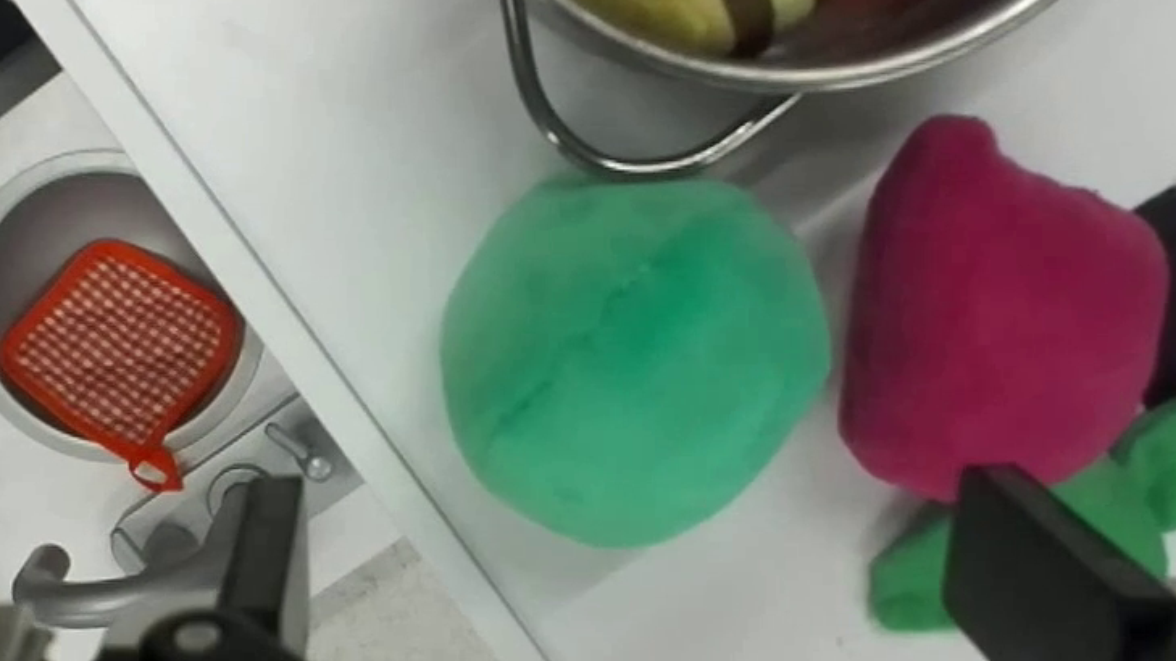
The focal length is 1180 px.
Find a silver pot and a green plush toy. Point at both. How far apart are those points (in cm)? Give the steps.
Silver pot: at (899, 26), depth ≈ 19.2 cm
Green plush toy: at (634, 353), depth ≈ 18.5 cm
Difference in the image plane ≈ 6.9 cm
Depth difference = 19.2 - 18.5 = 0.7 cm
Total distance = √(difference in the image plane² + depth difference²) = √(6.9² + 0.7²) = 6.9 cm
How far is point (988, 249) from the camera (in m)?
0.198
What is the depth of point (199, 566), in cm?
50.2
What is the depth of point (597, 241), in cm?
19.1
